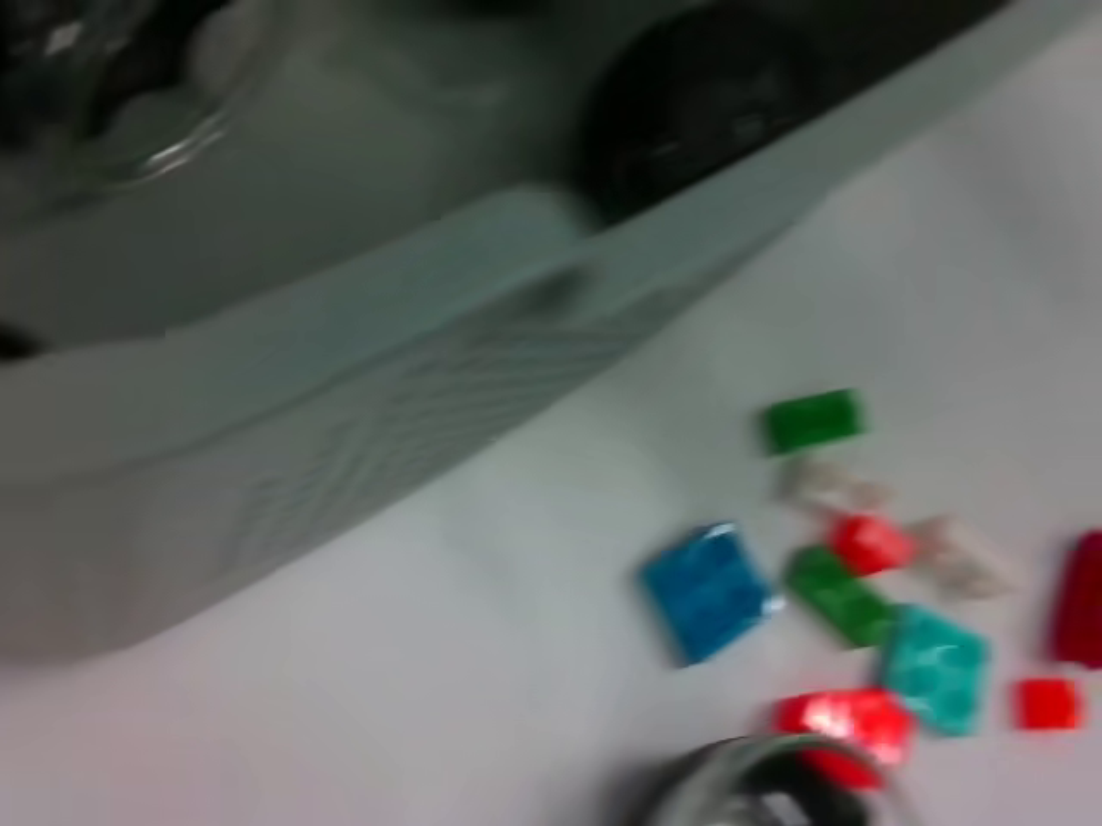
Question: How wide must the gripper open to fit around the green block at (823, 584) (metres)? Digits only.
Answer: 0.016

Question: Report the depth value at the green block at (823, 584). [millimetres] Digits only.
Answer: 316

